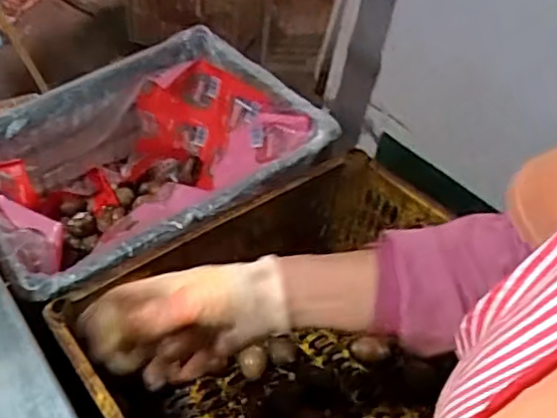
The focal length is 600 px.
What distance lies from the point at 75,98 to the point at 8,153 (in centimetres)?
12.3

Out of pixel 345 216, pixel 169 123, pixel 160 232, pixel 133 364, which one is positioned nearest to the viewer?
pixel 133 364

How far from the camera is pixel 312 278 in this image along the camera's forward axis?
47.0 centimetres

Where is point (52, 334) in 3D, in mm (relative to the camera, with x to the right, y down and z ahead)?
(-222, 124, 556)

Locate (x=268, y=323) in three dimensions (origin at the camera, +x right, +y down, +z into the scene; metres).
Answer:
(-0.010, 0.088, 0.466)

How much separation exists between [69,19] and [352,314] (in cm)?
244.4

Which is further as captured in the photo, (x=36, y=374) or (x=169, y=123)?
(x=169, y=123)

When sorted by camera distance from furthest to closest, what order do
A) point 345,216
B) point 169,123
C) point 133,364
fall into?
point 169,123
point 345,216
point 133,364

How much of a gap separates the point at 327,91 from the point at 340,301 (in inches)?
52.63

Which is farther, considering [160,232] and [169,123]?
[169,123]

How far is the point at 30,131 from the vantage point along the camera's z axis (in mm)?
801

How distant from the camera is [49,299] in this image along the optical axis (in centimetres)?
59.4

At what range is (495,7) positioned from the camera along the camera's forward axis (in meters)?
1.473

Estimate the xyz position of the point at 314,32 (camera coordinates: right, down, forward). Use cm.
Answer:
(12.2, -69.7, 250.5)

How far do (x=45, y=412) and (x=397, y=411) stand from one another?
46.4 cm

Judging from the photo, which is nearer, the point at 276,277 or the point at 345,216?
the point at 276,277

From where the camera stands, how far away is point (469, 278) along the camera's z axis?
45.4cm

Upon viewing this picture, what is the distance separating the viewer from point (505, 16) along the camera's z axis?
1.491 metres

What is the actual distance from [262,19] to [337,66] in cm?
77.8

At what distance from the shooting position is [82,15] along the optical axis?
8.522 ft

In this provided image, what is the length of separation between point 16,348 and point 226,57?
1.836 ft

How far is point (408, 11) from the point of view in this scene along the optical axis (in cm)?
143.4

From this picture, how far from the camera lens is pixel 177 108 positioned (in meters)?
0.940
